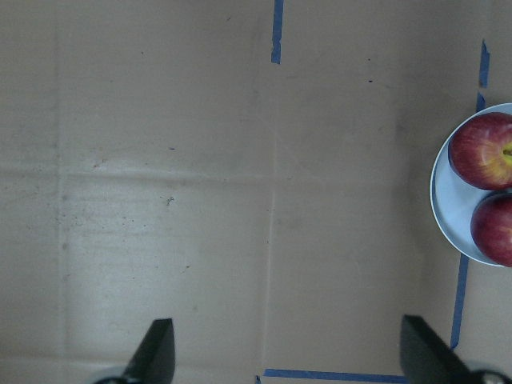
Q: Exercise: find the lateral displacement from the fingertips to the apple located at (481,144). [cm]
A: 20.0 cm right
Q: Need the vertical delta between the gripper's pointing axis and the apple located at (481,144) in tool coordinates. [cm]
A: 8.4 cm up
Q: The apple located at (481,144) is how far from the camera in cm?
A: 35.3 cm
